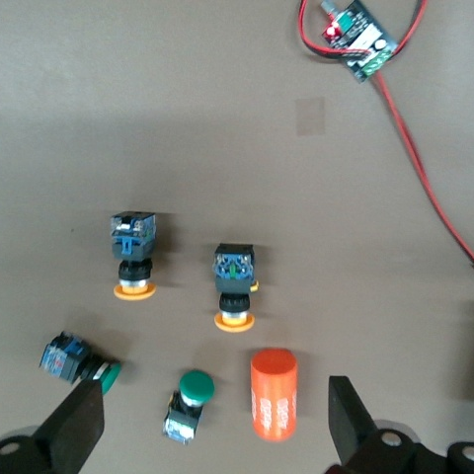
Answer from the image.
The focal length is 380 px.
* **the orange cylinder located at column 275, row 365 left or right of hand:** right
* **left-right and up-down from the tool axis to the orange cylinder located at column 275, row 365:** 0.043 m right, 0.080 m down
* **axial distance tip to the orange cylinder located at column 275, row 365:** 0.209 m
